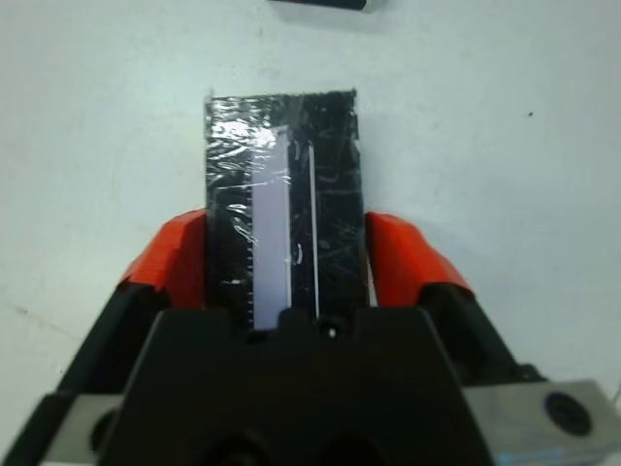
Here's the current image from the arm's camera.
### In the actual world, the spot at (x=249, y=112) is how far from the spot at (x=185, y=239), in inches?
roughly 2.1 in

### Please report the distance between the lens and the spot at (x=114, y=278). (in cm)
roughly 12.7 cm

